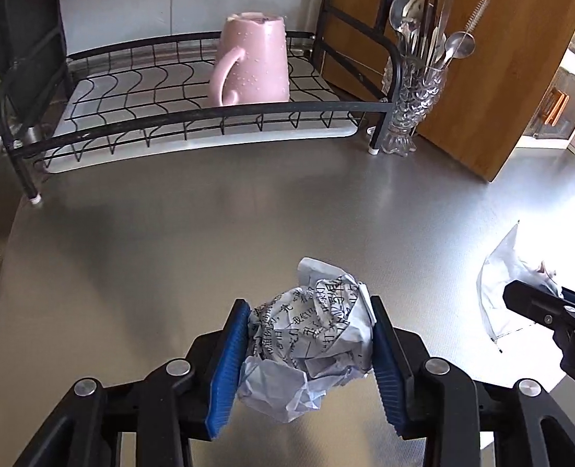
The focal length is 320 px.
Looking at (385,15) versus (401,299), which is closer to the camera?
(401,299)

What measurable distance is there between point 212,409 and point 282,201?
254mm

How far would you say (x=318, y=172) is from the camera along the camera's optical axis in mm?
342

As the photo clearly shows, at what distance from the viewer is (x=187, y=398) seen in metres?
0.068

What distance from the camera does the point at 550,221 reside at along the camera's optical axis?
35.4cm

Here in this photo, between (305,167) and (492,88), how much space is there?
260mm

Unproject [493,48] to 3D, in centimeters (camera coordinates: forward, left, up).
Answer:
(27.9, -24.4, 22.3)

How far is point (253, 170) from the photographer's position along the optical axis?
331 millimetres

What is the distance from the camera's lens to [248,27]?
264mm

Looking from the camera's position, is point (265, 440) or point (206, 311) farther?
point (206, 311)

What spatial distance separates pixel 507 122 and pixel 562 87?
26.6 cm

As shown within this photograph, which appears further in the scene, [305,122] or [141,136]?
[305,122]

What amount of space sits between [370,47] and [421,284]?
32.8 centimetres

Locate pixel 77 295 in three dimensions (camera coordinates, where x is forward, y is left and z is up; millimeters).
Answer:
(220, 173, -51)

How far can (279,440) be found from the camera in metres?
0.178

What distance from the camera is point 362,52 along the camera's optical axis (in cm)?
40.0

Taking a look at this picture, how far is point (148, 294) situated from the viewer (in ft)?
0.759
